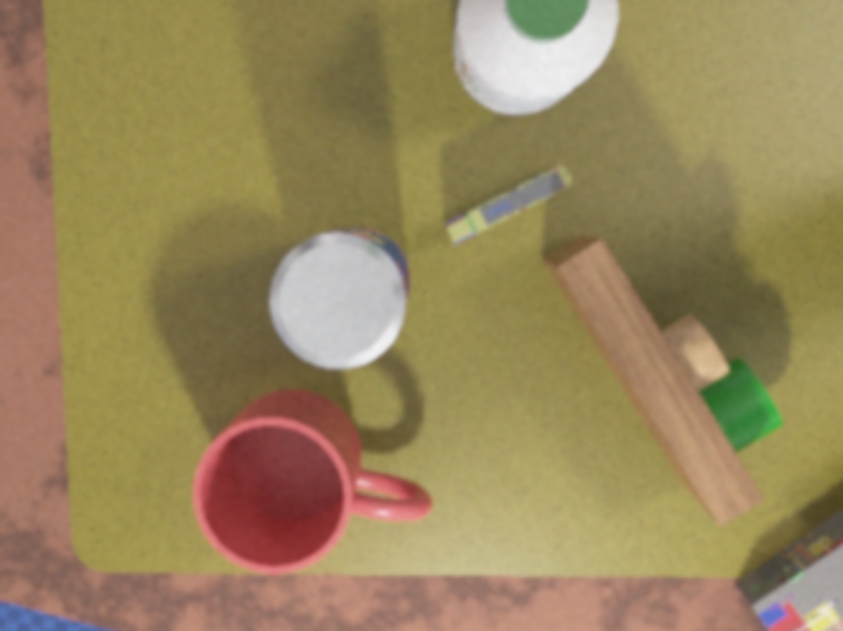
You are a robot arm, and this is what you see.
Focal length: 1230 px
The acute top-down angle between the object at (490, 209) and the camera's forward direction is 60 degrees.
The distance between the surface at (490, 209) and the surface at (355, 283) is 4.7 inches.
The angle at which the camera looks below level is 85 degrees.
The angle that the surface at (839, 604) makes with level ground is 0 degrees.
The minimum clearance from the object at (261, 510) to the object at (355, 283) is 1.3 inches.
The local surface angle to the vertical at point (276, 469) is 90 degrees.
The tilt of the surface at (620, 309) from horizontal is 0 degrees.
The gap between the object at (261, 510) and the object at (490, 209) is 3.9 inches.
